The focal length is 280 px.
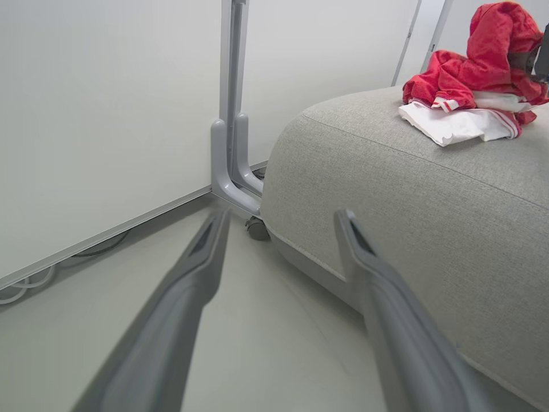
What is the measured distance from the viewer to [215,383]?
0.413m

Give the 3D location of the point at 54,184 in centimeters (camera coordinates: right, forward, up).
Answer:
(-33.0, 42.7, 3.2)

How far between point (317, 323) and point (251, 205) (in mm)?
304

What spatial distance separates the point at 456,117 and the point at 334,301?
0.383 m

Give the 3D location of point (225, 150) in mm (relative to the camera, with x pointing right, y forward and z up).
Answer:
(-117, 673, 133)

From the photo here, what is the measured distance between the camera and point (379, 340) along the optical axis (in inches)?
2.49

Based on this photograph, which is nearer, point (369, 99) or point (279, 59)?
point (369, 99)

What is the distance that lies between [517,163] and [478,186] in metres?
0.061

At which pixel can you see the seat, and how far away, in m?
(497, 200), 0.278 m

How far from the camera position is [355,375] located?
1.430 feet

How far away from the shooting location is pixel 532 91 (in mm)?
327

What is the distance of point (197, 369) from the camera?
0.426 meters

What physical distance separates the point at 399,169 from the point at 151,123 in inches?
16.61

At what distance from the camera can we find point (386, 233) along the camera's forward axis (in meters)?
0.356

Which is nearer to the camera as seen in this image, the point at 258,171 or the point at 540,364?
the point at 540,364

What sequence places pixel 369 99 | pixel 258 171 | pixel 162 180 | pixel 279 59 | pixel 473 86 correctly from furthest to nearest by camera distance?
pixel 258 171
pixel 279 59
pixel 162 180
pixel 369 99
pixel 473 86

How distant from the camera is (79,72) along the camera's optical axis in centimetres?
38.4

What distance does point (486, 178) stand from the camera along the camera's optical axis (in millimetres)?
289
